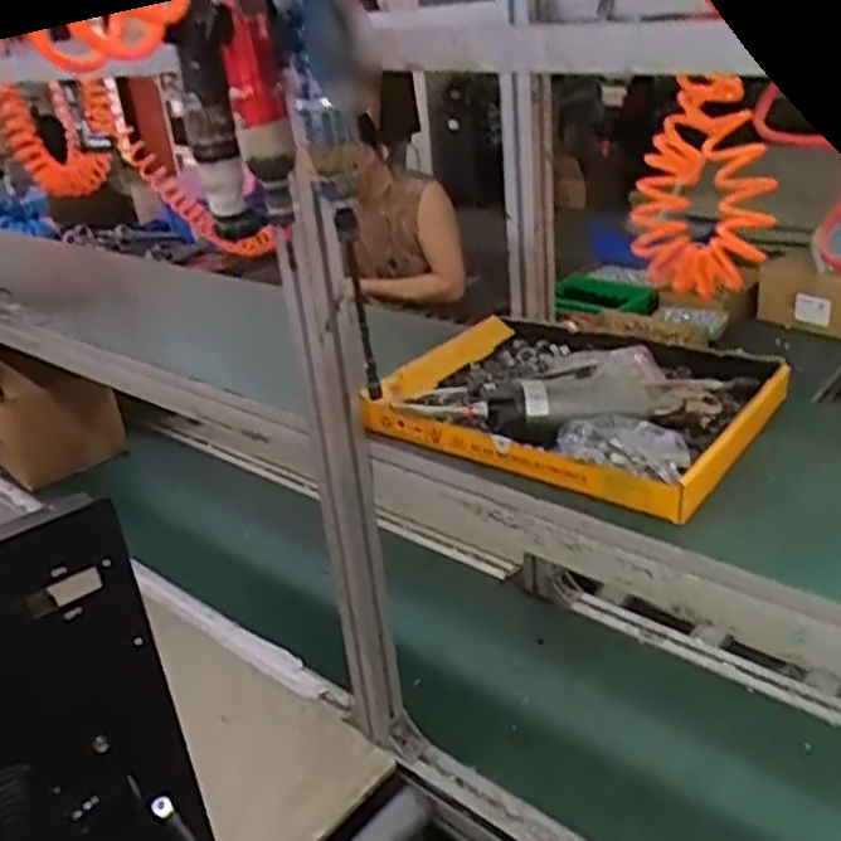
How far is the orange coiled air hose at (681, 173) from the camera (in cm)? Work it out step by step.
Edge pixels: (732, 75), (686, 294)
Physical span ≈ 24.5 cm
Span in pixels = sqrt((732 - 686)^2 + (294 - 75)^2) = 224 px
Focal length ≈ 840 px
Distance from the camera = focal length * physical span / span in pixels = 840 * 24.5 / 224 = 91.9 cm
